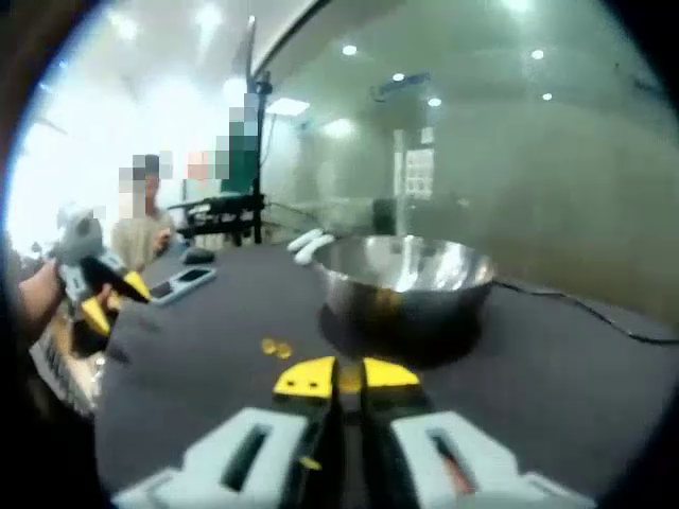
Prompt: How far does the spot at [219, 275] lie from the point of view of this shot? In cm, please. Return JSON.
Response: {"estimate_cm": 40.9}

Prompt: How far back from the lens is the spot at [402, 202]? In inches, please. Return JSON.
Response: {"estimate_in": 25.5}

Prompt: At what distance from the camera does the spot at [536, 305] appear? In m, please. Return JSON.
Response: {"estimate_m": 0.273}

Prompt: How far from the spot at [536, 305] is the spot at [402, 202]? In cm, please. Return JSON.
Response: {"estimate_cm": 47.7}

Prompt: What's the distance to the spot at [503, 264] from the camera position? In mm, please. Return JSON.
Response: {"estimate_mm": 432}

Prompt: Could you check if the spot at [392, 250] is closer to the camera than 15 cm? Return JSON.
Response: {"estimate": false}

